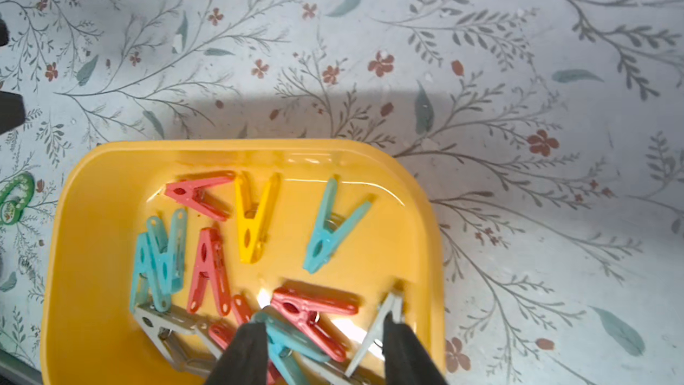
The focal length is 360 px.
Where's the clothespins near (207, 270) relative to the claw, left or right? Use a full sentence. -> With the gripper as reference, the clothespins near (207, 270) sit to the left.
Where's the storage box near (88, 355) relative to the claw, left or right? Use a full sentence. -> With the gripper as reference, the storage box near (88, 355) sits to the left.
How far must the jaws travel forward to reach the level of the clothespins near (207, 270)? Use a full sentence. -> Moving straight along its axis, the tool tip reaches the level of the clothespins near (207, 270) after 12.7 centimeters.
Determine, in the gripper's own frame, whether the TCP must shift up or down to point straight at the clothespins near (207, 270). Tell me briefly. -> You'd move down.
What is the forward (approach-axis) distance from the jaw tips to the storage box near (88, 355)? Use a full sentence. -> Moving straight along its axis, the tool tip reaches the level of the storage box near (88, 355) after 9.5 centimeters.
